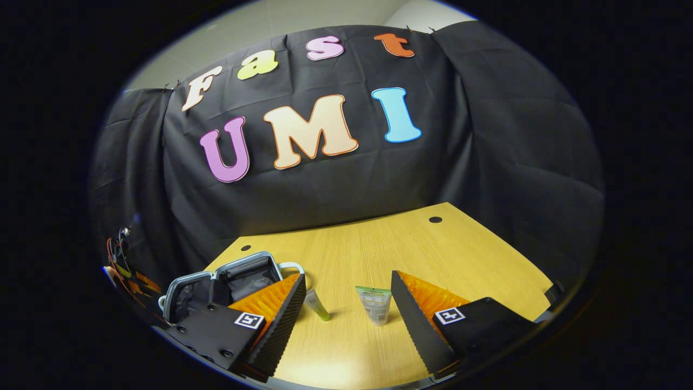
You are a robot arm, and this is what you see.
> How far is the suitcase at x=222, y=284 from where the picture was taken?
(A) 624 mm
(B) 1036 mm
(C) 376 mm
C
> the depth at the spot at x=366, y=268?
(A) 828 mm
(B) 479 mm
B
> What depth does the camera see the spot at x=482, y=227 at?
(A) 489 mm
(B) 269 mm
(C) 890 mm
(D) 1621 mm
A
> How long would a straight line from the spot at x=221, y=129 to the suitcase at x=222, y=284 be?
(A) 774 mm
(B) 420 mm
A
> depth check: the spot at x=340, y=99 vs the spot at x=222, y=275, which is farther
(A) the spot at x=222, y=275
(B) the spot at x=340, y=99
B
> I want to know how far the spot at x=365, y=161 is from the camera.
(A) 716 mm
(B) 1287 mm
A
